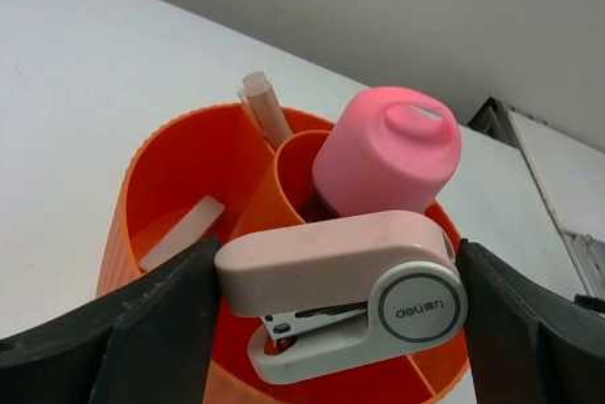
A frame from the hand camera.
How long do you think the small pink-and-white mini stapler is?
Somewhere around 0.057 metres.
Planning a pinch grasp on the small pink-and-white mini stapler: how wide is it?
Probably around 0.038 metres.
